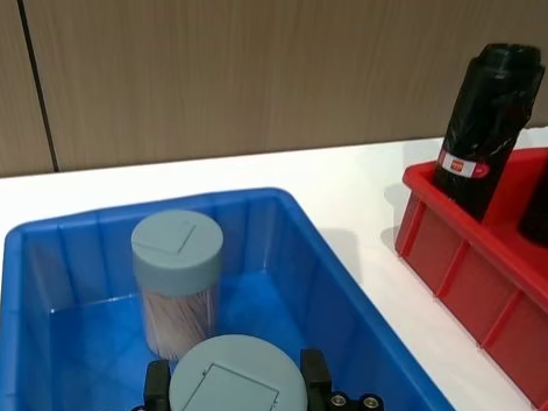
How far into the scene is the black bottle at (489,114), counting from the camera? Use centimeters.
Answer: around 27.2 centimeters
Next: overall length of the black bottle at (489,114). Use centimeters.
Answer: around 10.3 centimeters
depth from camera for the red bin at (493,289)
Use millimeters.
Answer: around 281 millimeters
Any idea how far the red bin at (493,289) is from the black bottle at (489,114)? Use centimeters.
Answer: around 10.6 centimeters
